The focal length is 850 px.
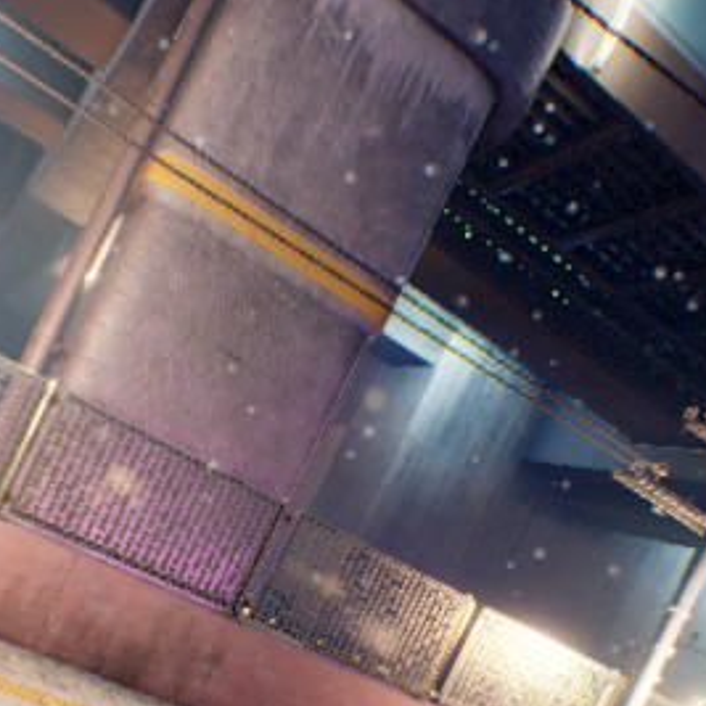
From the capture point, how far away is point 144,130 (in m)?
9.67

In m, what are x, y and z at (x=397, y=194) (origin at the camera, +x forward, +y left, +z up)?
(10.64, -0.44, 1.70)

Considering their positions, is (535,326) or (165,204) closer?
(165,204)

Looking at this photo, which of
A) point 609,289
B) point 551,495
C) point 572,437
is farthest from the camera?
point 551,495

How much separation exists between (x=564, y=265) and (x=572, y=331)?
129cm

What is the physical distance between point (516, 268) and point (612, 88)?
4.14m

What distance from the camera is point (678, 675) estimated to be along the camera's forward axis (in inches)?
1044

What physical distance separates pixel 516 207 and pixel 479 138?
4.84 m

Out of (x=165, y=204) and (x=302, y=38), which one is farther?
(x=302, y=38)

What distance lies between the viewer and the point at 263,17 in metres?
9.91

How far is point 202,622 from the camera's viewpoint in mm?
7654

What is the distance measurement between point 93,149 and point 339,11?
289 inches

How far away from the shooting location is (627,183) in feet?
49.5

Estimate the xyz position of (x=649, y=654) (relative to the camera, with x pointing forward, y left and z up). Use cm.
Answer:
(950, -329, -341)

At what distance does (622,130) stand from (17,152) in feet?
61.3

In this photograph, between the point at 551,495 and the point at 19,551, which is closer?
the point at 19,551

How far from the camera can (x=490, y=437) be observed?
23147 mm

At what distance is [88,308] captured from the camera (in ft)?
31.4

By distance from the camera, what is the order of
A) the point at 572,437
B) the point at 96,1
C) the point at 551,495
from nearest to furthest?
the point at 96,1 → the point at 572,437 → the point at 551,495

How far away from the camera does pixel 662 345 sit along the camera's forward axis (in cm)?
1822

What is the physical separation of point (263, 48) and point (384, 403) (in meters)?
14.5

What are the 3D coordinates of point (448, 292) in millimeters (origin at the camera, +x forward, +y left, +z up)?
(17509, -1723, 987)

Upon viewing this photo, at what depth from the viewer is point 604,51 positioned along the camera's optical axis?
42.3ft
